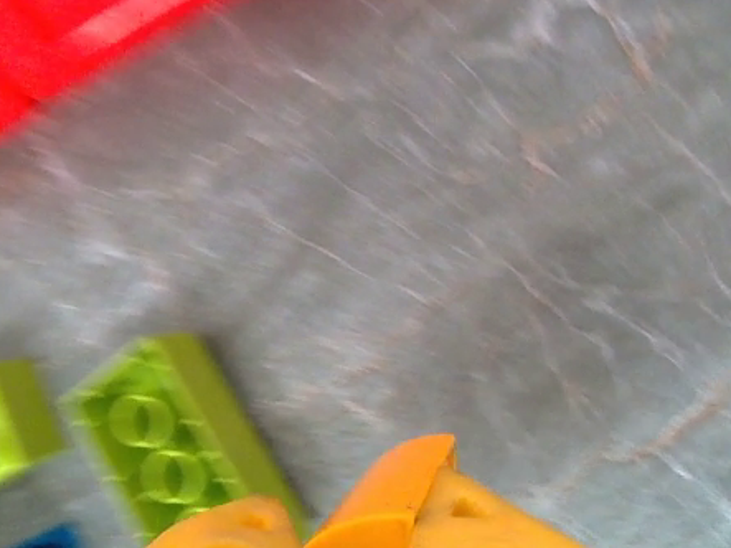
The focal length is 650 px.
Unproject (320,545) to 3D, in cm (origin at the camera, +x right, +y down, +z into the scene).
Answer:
(-0.5, 3.0, 7.2)

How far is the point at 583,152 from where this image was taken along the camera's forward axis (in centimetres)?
14.8

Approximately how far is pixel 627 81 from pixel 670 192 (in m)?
0.027

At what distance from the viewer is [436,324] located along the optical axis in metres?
0.159

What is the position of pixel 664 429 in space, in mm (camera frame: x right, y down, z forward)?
(67, 35, 143)

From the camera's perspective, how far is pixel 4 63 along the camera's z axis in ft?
0.497

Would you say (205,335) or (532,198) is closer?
(532,198)

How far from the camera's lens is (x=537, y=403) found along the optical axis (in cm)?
15.1

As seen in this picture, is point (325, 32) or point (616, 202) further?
point (325, 32)

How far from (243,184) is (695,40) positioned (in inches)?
4.55

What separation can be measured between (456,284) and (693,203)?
0.184ft

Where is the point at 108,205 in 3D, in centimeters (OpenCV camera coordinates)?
(-7.6, -2.0, 19.1)

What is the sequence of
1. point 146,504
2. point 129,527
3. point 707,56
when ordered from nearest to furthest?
point 707,56 → point 146,504 → point 129,527

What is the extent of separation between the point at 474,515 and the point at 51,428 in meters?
0.157

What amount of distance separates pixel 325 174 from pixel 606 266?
7.3 centimetres

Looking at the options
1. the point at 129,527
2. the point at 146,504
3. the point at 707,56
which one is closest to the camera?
the point at 707,56

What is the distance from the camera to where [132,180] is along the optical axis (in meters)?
0.188

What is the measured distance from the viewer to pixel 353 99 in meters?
0.167

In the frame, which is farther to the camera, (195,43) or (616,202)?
(195,43)

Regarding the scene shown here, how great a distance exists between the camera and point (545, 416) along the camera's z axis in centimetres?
15.1

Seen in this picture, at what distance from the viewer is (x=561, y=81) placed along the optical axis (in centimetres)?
15.0

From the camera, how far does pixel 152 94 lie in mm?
186

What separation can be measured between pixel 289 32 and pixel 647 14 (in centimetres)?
8.9
